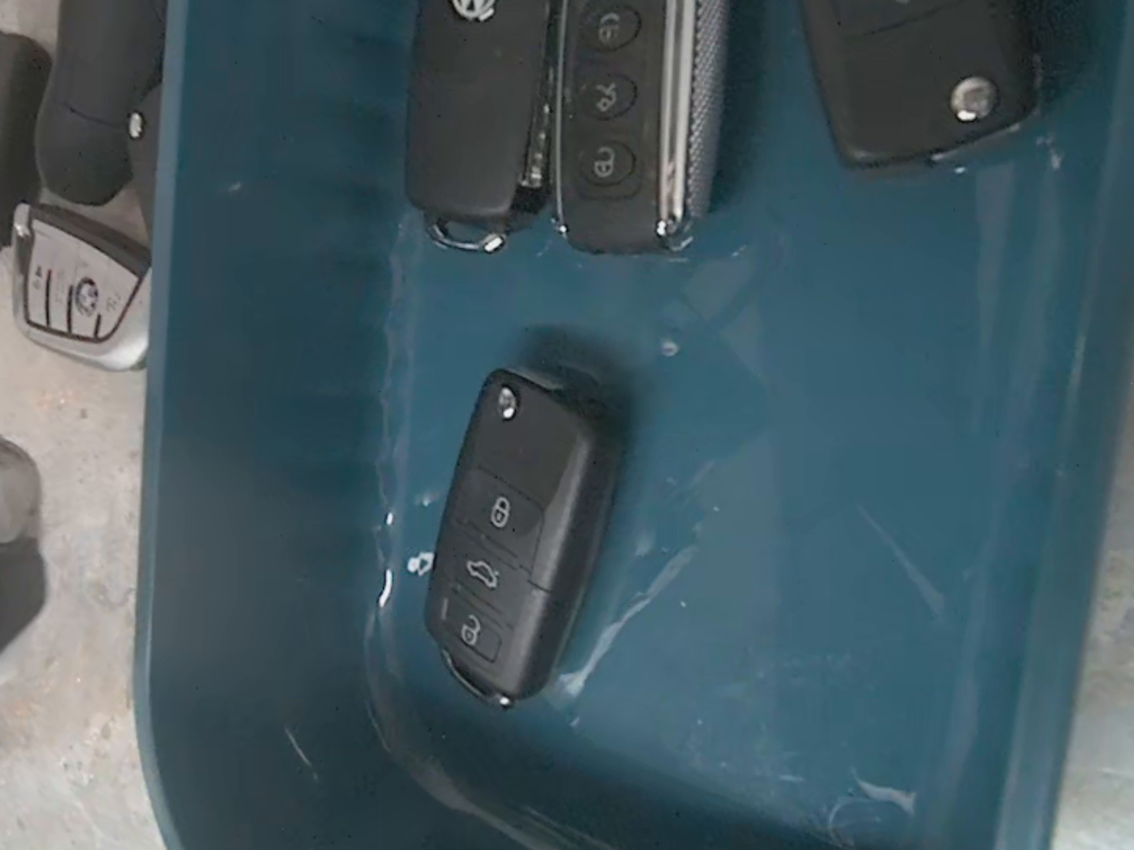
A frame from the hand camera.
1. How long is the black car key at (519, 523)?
65 millimeters
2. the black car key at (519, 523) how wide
34 millimeters
